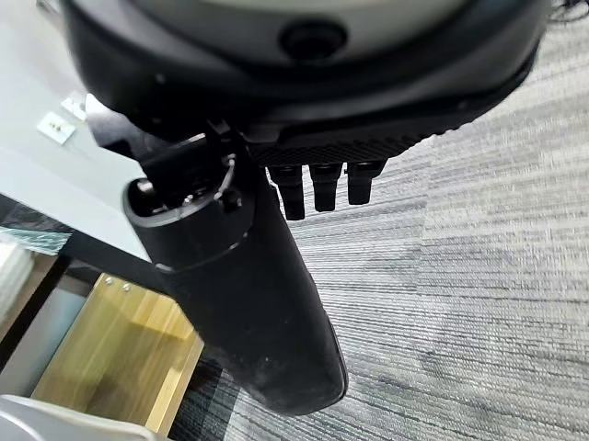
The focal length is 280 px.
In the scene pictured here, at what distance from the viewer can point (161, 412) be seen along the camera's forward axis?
1.028 ft

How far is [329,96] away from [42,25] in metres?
1.315

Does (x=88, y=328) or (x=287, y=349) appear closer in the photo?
(x=287, y=349)

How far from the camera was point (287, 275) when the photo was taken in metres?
0.071

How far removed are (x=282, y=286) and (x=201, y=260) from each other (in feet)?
0.070

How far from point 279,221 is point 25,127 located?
121.9 centimetres

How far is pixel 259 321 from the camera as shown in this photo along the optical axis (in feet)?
0.234

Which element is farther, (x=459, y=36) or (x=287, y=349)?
(x=287, y=349)

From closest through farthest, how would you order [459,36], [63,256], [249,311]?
[459,36] → [249,311] → [63,256]

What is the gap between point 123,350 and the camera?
48.8 centimetres

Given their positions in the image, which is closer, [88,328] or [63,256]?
[63,256]

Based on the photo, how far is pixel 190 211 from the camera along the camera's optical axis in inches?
2.23

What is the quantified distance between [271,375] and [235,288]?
3.2cm

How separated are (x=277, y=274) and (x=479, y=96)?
0.180 ft

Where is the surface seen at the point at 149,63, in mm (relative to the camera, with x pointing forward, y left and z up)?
(43, 22, 26)

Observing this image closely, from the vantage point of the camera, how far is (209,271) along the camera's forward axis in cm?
6.3

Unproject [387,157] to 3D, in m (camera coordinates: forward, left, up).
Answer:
(0.074, -0.025, 0.019)

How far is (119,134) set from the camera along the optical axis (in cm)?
5.9

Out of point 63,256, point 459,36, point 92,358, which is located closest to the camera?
point 459,36

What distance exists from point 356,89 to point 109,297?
612 mm

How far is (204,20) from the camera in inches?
1.52

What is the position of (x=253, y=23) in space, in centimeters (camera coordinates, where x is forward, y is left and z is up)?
(3.9, 0.6, 2.9)

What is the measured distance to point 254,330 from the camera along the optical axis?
72 millimetres
